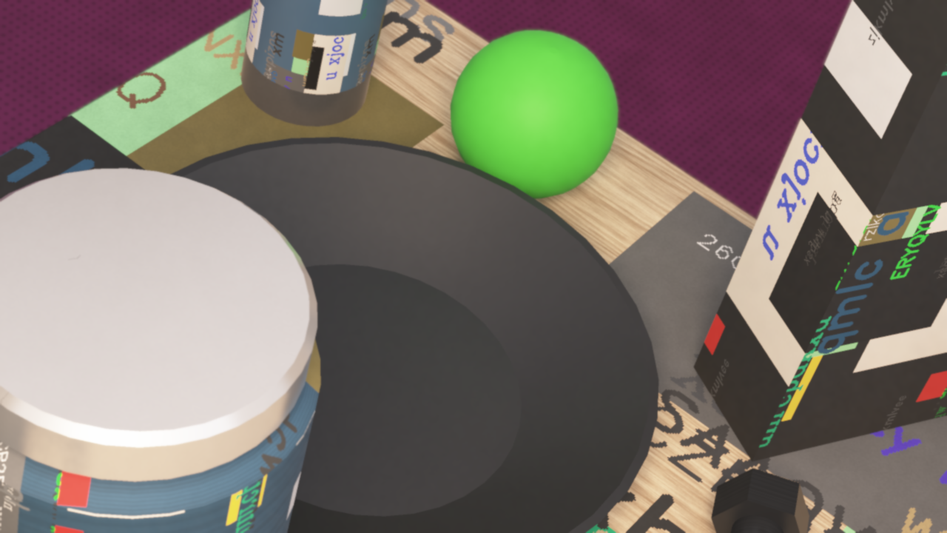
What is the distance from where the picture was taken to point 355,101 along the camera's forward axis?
68.0cm

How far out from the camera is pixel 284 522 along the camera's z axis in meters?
0.434

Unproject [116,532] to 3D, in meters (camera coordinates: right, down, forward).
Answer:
(-0.072, 0.053, 0.391)

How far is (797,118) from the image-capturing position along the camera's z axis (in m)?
2.211

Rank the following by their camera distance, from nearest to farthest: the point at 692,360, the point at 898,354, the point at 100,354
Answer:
the point at 100,354, the point at 898,354, the point at 692,360

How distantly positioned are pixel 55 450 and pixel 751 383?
0.279 meters

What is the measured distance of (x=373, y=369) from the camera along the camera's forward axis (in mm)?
600

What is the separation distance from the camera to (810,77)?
89.33 inches

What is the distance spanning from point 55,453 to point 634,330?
0.262m

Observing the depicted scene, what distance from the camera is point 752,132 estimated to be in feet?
7.141

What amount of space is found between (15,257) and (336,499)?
0.183 metres

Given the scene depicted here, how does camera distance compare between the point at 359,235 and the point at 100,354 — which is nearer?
the point at 100,354

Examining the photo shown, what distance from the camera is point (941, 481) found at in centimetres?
62.1

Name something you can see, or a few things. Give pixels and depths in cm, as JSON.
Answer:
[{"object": "ball", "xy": [535, 112], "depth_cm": 63.3}]

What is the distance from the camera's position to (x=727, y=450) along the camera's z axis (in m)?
0.612

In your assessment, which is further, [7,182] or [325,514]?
[7,182]

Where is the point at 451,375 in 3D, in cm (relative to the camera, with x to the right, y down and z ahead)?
(-0.7, 3.4, 60.5)

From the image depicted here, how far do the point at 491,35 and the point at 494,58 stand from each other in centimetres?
157.0
